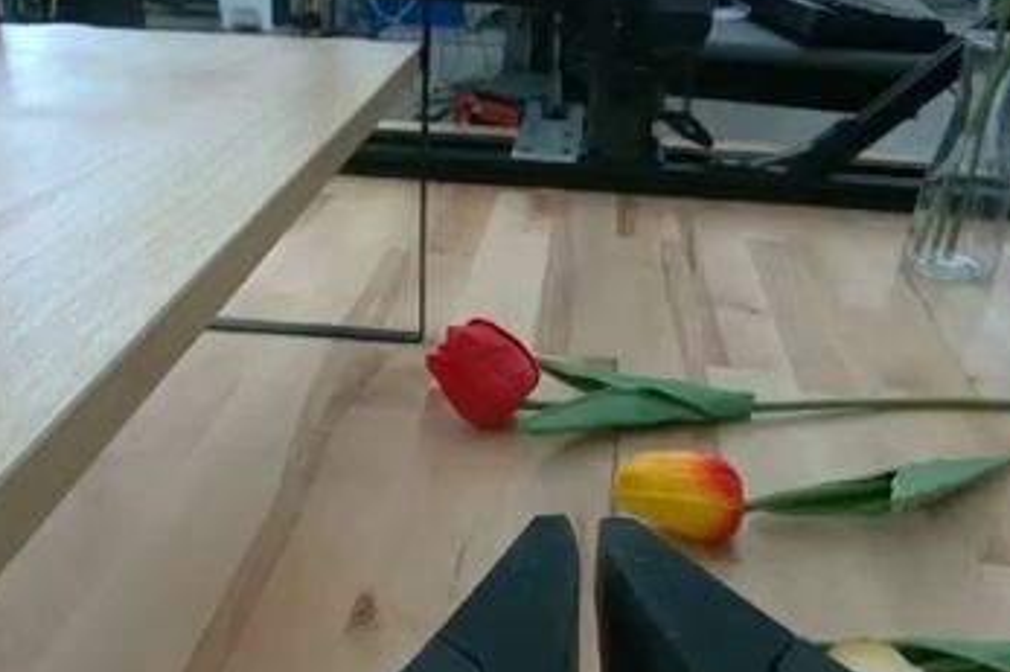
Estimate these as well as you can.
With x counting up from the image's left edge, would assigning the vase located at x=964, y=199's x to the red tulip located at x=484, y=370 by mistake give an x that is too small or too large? too large
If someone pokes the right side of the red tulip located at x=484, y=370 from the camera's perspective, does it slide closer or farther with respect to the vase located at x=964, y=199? farther
